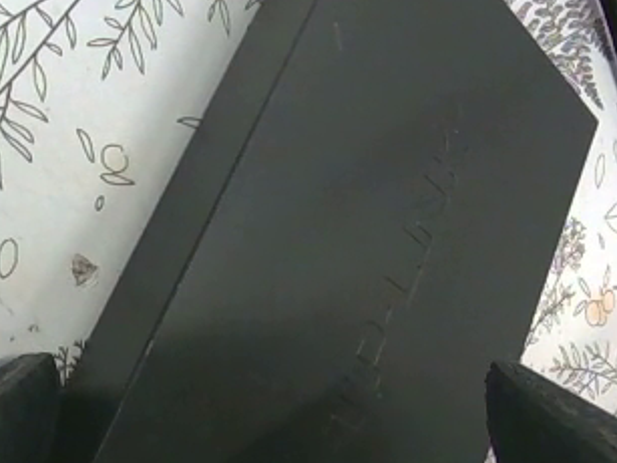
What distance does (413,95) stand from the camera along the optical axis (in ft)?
0.592

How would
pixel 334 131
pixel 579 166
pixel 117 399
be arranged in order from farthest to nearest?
pixel 579 166 > pixel 334 131 > pixel 117 399

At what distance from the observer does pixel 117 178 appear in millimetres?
162

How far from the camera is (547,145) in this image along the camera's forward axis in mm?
214

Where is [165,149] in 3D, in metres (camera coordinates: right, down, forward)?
(-0.031, -0.017, 0.169)

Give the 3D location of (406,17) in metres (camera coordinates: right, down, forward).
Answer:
(0.022, -0.048, 0.180)

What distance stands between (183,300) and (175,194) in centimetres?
2.8

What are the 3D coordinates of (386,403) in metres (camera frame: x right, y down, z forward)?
(0.017, 0.038, 0.172)

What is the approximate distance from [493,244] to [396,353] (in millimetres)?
42

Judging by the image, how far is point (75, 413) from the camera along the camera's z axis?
5.59 inches

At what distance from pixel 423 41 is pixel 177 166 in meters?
0.063

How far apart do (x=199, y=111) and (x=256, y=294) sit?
0.157 ft

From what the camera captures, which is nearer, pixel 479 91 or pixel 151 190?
pixel 151 190

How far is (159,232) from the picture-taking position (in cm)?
15.7

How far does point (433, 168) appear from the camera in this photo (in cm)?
18.4

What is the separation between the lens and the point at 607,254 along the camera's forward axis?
282 millimetres

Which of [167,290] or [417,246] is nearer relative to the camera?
[167,290]

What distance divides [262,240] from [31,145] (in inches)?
1.89

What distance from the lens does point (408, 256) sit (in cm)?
17.7

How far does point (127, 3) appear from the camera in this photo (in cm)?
16.5

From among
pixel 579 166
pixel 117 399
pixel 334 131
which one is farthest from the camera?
pixel 579 166

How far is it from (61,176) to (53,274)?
0.019 m

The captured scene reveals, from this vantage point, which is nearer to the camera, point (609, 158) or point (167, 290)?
point (167, 290)
